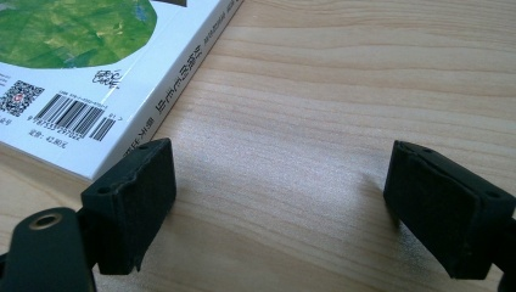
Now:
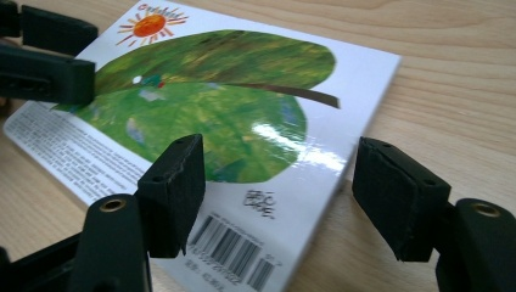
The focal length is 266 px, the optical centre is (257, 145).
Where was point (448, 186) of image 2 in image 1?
on the gripper
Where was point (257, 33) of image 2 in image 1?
out of view
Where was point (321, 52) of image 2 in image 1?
out of view
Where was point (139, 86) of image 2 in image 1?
out of view
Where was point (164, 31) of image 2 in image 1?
out of view
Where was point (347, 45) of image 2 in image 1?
out of view
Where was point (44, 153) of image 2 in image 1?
out of view
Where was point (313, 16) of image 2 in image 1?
out of view
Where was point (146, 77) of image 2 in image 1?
out of view
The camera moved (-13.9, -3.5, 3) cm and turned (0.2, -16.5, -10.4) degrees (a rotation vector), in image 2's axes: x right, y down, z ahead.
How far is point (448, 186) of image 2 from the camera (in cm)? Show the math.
Same point in image 1: it moves with the camera, so can't triangulate
Depth by eye ~ 6.1 cm
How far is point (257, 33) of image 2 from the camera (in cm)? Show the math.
Same point in image 1: out of view, so can't triangulate
Depth by eye ~ 14.5 cm
